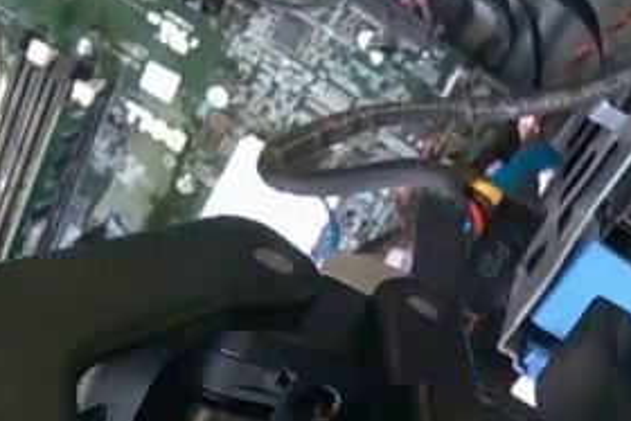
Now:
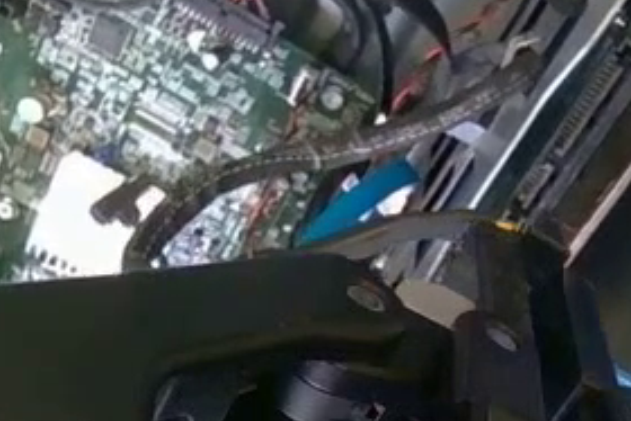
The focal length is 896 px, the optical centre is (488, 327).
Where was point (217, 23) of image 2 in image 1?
[385, 24]
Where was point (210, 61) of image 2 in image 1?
[376, 58]
